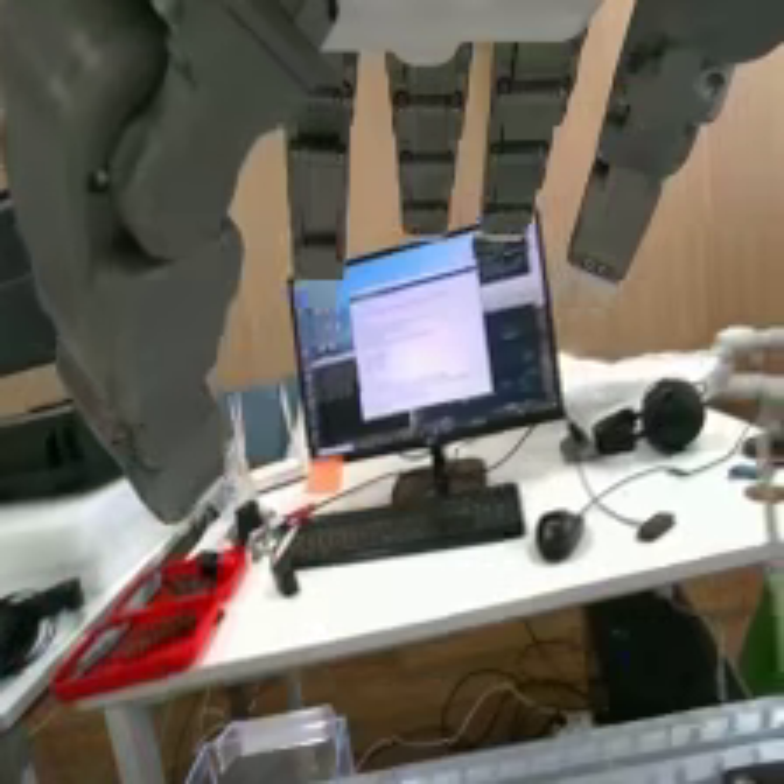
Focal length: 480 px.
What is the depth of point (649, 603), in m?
1.010
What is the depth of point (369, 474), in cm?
118.4
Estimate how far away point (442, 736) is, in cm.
151.6
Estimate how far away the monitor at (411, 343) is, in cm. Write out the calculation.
Real size ≈ 53.2 cm
Edge pixels: (299, 361), (552, 322)
Size in pixels = √((552 - 299)² + (361 - 322)²) = 256 px
Distance from the camera = focal length × real size / size in pixels = 480 × 53.2 / 256 = 99.8 cm
